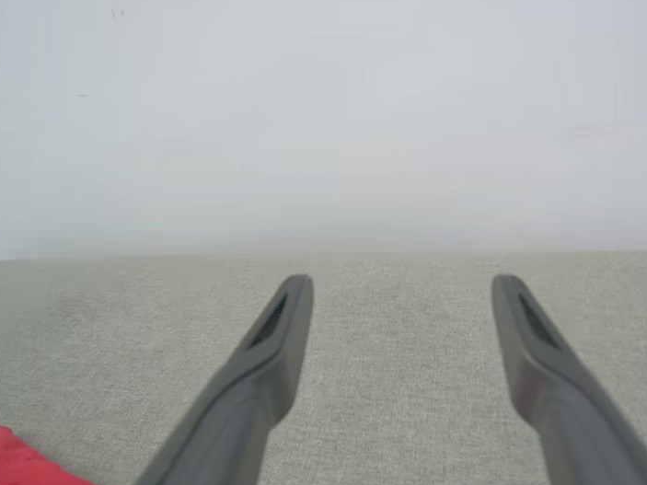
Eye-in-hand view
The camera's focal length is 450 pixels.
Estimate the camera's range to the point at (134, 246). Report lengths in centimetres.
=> 79.0 centimetres
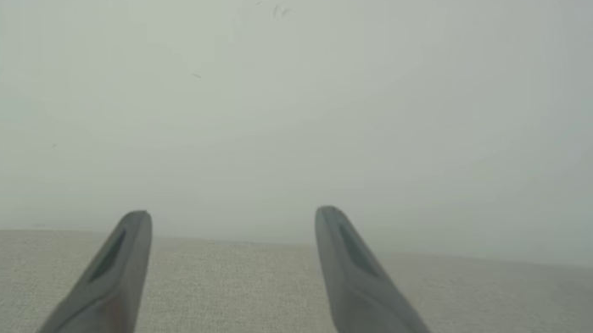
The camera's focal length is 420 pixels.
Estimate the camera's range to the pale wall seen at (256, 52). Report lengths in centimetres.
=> 56.9 centimetres
